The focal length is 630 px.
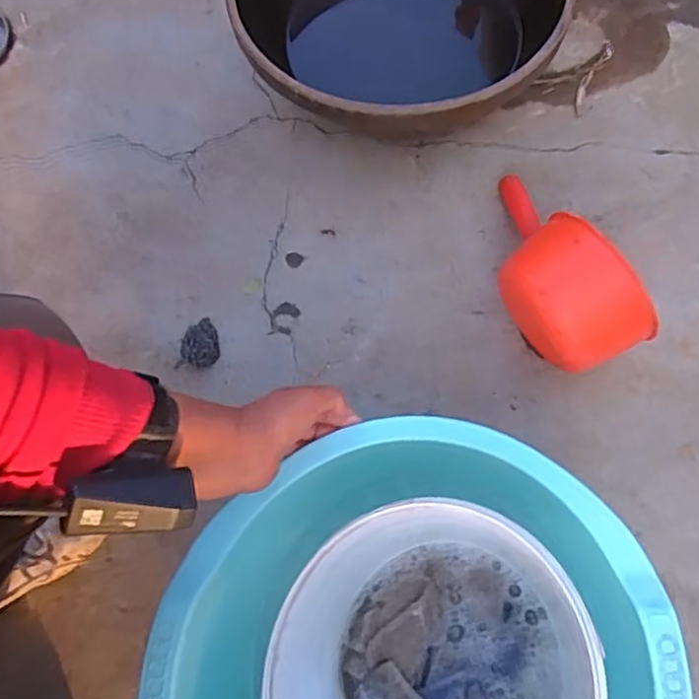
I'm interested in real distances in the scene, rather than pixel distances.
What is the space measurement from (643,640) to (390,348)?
0.406 m

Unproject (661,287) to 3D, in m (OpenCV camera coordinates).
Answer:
(0.398, -0.079, 0.761)

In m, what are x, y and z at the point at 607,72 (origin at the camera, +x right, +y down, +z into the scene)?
(0.391, -0.418, 0.867)

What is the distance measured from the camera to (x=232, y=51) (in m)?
0.947

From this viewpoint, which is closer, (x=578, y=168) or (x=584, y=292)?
(x=584, y=292)

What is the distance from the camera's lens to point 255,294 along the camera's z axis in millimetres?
824

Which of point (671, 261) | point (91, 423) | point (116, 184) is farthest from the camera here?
point (116, 184)

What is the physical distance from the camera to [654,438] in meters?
0.723

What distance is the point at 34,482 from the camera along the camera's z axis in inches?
15.77

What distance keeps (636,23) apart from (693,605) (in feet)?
2.689

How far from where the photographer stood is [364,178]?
85.1 cm

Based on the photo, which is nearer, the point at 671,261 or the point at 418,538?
the point at 418,538

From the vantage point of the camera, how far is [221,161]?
2.965ft

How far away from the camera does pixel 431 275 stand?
0.806 m

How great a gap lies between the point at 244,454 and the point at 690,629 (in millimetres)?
518

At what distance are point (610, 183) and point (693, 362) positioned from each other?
0.267 metres

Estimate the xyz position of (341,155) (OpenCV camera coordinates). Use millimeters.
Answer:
(-10, -279, 874)

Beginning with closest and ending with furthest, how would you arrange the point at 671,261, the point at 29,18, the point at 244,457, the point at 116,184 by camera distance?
the point at 244,457
the point at 671,261
the point at 116,184
the point at 29,18

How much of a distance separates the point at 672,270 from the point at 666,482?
26.5 cm

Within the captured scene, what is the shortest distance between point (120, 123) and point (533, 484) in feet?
2.548

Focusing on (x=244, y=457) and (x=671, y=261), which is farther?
(x=671, y=261)

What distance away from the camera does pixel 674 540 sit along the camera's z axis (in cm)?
69.3

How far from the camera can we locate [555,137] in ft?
2.770
